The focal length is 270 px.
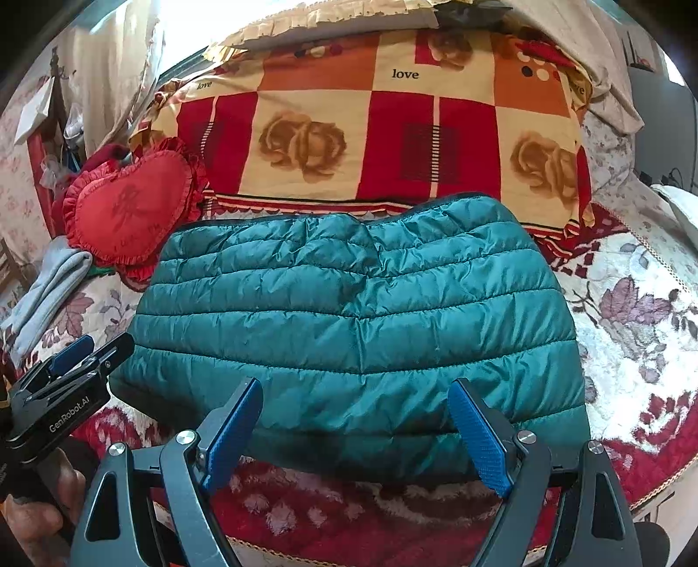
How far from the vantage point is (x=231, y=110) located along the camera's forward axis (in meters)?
0.469

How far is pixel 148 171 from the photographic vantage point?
47.8 centimetres

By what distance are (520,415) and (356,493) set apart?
129mm

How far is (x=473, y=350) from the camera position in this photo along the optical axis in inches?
6.22

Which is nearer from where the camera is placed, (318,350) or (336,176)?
(318,350)

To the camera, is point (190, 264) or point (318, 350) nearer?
point (318, 350)

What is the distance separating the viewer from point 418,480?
0.459 feet

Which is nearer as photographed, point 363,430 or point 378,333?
point 363,430

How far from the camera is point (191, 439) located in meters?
0.067

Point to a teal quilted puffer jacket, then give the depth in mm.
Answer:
[361, 322], 188 mm

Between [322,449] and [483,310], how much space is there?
13.9cm

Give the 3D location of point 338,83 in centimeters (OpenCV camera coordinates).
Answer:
(-2.8, -47.9, 42.2)

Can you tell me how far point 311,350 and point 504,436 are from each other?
0.128 m

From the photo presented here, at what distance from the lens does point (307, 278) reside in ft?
0.663

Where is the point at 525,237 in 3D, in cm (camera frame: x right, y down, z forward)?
(15.8, -6.4, 20.1)

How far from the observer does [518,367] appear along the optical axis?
0.141m

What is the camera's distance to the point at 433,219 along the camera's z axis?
249mm

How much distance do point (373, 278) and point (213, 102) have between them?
665 mm
